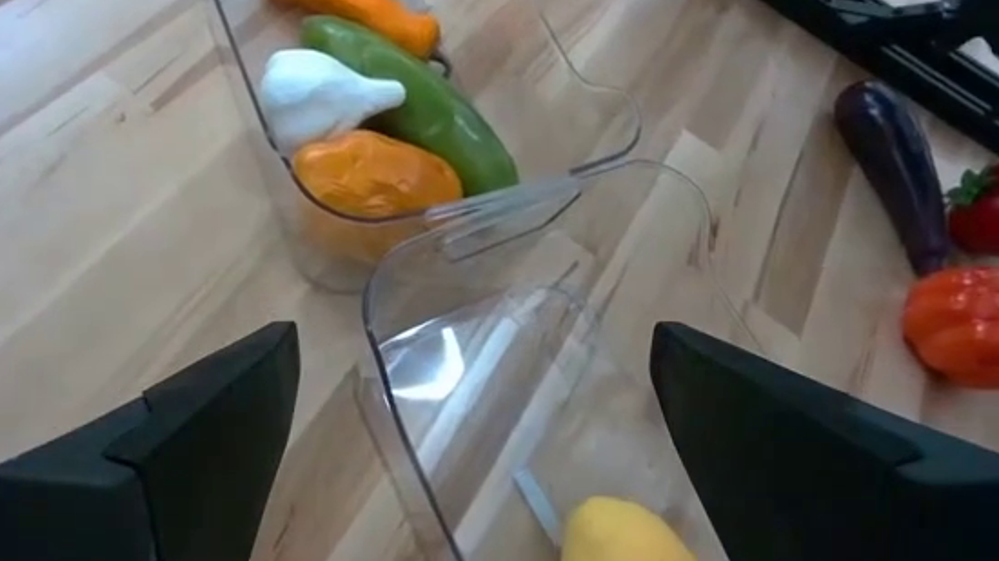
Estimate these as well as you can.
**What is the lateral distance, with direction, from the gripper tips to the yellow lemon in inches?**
right: 2.9 inches

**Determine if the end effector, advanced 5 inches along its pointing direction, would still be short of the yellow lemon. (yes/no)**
no

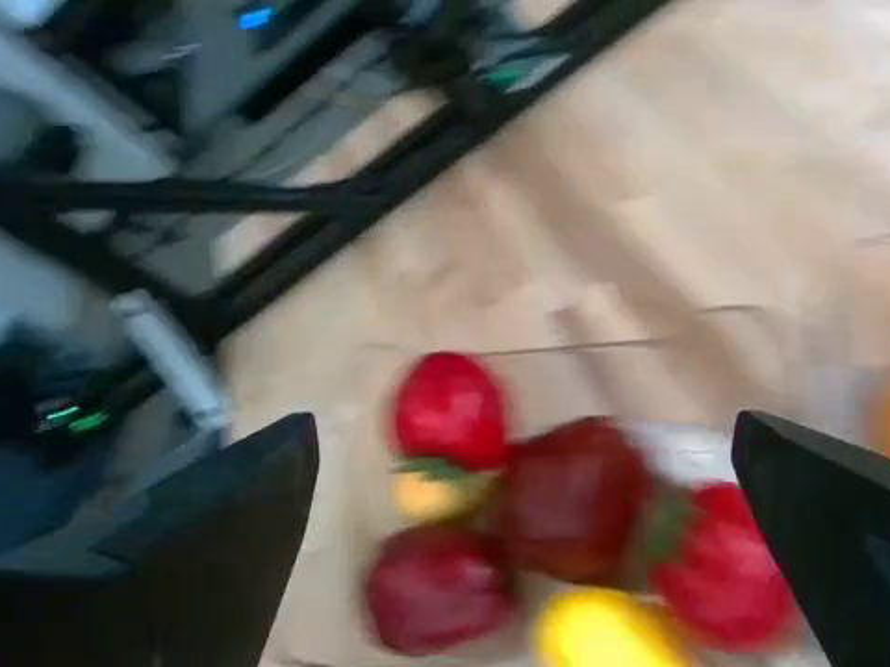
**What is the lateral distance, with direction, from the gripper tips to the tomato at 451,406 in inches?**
left: 1.0 inches

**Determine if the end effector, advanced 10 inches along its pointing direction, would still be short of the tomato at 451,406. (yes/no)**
no

